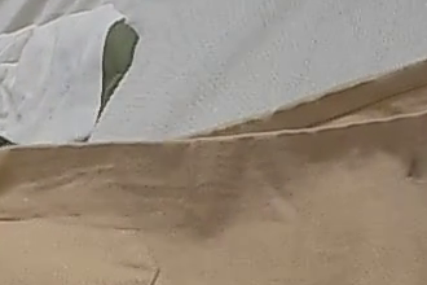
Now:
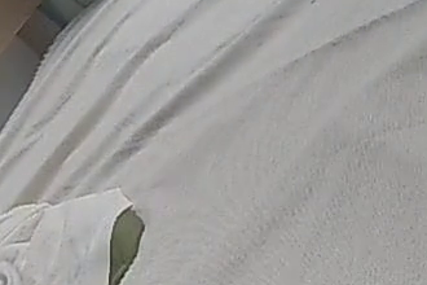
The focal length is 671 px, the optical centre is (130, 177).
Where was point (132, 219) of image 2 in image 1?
[126, 30]
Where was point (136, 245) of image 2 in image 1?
[130, 54]
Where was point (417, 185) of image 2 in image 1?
out of view
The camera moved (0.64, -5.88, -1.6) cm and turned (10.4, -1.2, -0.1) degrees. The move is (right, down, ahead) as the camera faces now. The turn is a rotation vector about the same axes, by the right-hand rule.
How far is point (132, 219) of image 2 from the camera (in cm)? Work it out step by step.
Same point in image 1: (126, 30)
Lens distortion: small
Without the rotation = (126, 30) rotated by (-10.4, 1.2, 0.1) degrees = (140, 154)
Shift in y = 154 − 219 = -65 px
Pixels from centre = 154 − 177 = -23 px
Depth = (focal length × move down − pixels from centre × move ahead) / shift = (671 × (-5.88) − (-23) × (-1.6)) / (-65) = (-3945.48 − 36.8) / (-65) = -3982.28 / (-65) = 61.3 cm
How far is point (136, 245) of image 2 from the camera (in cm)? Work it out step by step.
Same point in image 1: (130, 54)
Lens distortion: small
Without the rotation = (130, 54) rotated by (-10.4, 1.2, 0.1) degrees = (144, 177)
Shift in y = 177 − 245 = -68 px
Pixels from centre = 177 − 177 = 0 px
Depth = (focal length × move down − pixels from centre × move ahead) / shift = (671 × (-5.88) − 0 × (-1.6)) / (-68) = (-3945.48 − 0) / (-68) = -3945.48 / (-68) = 58.0 cm
